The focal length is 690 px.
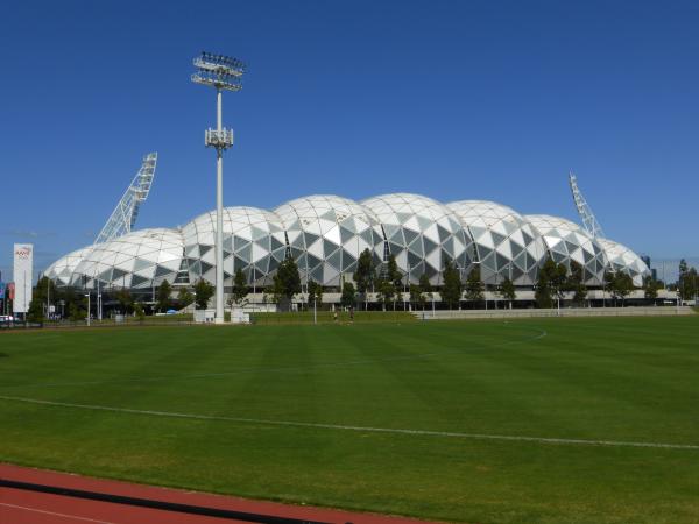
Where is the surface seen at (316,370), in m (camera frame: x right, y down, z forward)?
(-1.12, 3.66, 23.14)

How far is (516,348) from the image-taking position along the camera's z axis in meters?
30.4

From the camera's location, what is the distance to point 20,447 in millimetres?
12211

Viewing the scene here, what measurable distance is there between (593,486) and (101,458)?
7.61m

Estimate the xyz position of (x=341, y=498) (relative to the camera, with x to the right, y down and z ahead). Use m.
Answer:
(-0.10, 3.04, 8.84)

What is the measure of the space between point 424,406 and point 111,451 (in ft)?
22.5

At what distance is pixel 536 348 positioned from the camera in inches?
1198

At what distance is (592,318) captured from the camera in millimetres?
71625

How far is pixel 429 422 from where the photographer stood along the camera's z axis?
13.7 meters

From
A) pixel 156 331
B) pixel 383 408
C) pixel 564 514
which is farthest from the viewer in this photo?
pixel 156 331

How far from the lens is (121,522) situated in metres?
7.96

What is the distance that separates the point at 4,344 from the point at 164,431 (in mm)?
31451

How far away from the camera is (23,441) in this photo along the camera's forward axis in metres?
12.7

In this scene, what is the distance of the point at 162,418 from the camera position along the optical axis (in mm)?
14555

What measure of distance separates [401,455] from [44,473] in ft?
18.0

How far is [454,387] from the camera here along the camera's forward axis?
60.7ft

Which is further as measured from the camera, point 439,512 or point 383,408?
point 383,408

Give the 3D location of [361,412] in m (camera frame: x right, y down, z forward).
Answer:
(0.26, 3.25, 14.84)

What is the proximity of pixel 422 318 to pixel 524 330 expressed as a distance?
32.6 meters

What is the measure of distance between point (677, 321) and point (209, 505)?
56.6 m

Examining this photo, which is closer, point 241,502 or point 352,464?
point 241,502

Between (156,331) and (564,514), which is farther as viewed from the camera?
(156,331)

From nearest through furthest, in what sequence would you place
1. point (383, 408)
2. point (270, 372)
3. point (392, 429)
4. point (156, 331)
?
point (392, 429)
point (383, 408)
point (270, 372)
point (156, 331)
